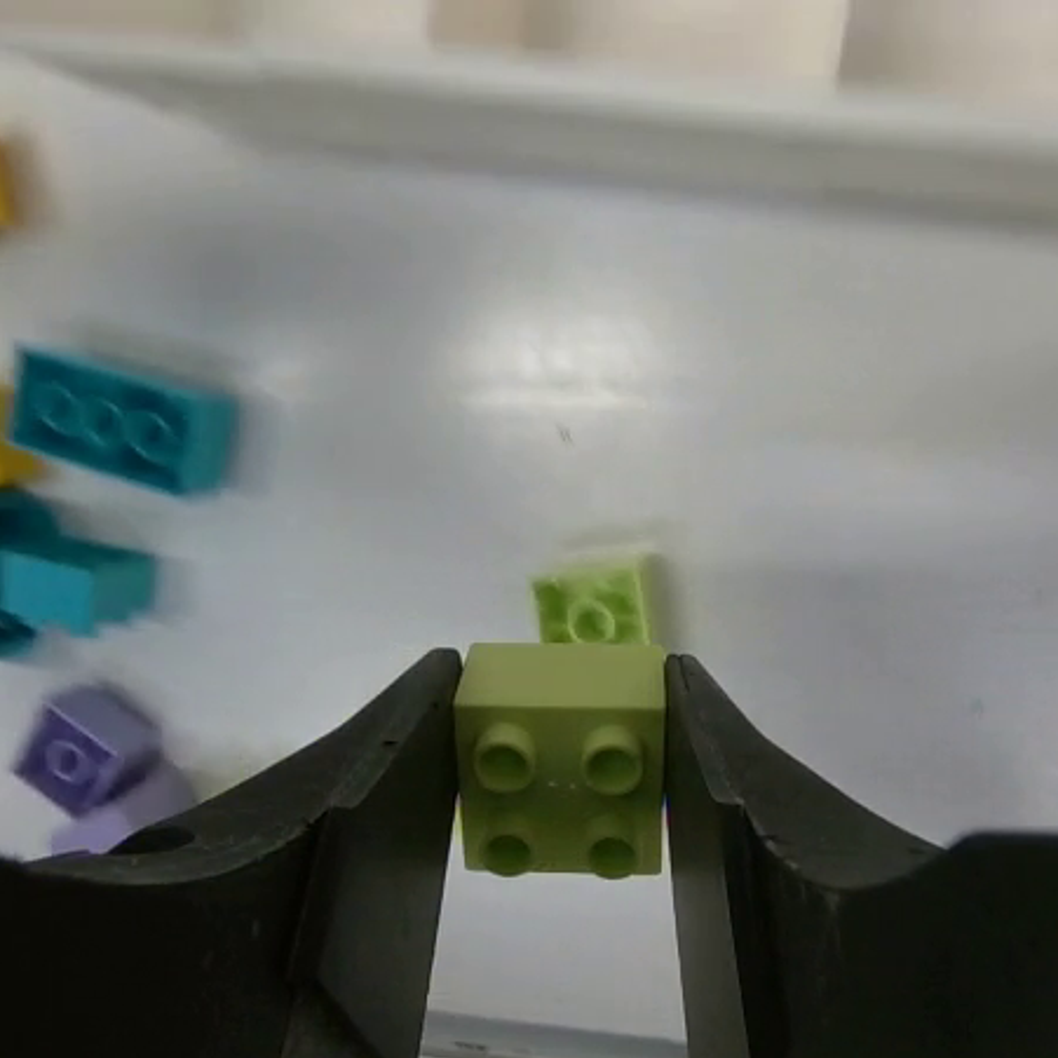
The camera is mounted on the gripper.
Prompt: What's the grasp width for the small purple brick @ <95, 744>, in inches? Leave out the unit.
Response: 1.4

Prompt: How far away does the small purple brick @ <95, 744> sit from the point where this was shot, in inches? Leave out the unit.
Response: 11.7

